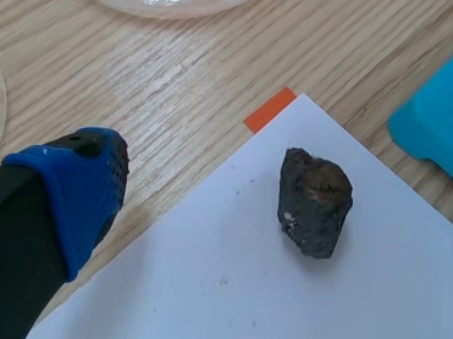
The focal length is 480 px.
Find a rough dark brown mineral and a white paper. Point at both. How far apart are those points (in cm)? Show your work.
Rough dark brown mineral: at (314, 193), depth ≈ 11.7 cm
White paper: at (211, 331), depth ≈ 12.1 cm
Difference across the image ≈ 4.3 cm
Depth difference = 12.1 − 11.7 = 0.4 cm
Total distance = √(difference across the image² + depth difference²) = √(4.3² + 0.4²) = 4.3 cm
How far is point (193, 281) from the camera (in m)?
0.126
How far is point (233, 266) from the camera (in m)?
0.128
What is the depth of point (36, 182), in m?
0.084
